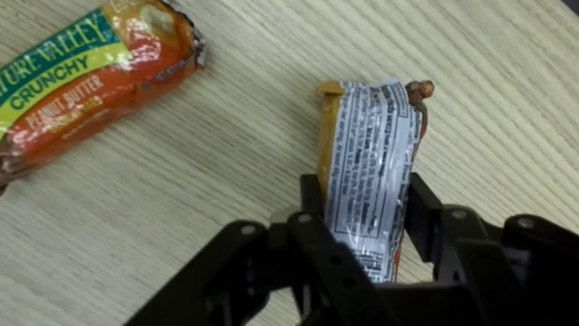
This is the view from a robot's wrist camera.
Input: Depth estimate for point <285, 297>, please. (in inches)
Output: around 8.5 in
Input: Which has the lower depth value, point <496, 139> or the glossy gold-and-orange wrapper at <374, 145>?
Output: the glossy gold-and-orange wrapper at <374, 145>
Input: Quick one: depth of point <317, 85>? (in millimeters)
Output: around 192 mm
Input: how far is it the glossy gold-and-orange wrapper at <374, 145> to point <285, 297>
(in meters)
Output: around 0.110 m
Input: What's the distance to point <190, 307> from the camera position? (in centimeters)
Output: around 8.8 cm
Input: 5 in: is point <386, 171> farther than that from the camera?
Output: yes
